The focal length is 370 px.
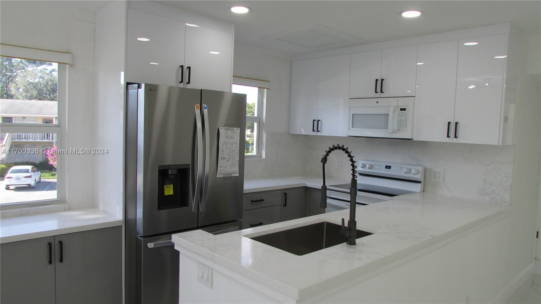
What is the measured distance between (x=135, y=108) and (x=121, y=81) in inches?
10.1

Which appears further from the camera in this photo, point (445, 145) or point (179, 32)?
point (445, 145)

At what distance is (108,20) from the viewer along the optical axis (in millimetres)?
2676

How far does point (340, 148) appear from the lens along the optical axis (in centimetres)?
176

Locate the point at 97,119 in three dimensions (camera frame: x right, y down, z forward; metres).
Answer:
(-1.34, -0.25, 2.84)

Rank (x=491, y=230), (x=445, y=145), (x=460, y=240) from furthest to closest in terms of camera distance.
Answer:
(x=445, y=145) > (x=491, y=230) > (x=460, y=240)

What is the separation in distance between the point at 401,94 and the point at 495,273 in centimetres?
165

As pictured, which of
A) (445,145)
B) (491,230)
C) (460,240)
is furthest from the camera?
(445,145)

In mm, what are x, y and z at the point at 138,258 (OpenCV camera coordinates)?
(-874, 706, 2436)

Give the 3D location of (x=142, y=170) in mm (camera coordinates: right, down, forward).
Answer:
(-831, 123, 2377)

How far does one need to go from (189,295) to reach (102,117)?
1661 millimetres

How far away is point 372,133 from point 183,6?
2023 millimetres

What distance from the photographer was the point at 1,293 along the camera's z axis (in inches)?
82.4

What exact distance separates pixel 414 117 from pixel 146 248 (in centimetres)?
245

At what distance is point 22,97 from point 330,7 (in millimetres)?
2270

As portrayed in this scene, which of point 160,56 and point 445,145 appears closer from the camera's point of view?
point 160,56

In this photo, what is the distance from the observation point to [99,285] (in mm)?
2457

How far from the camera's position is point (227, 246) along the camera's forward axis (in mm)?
1626

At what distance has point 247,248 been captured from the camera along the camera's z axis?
1.61 m

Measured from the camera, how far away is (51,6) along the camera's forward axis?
266cm

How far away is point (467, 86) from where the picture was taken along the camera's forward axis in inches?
117

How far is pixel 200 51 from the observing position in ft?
9.51
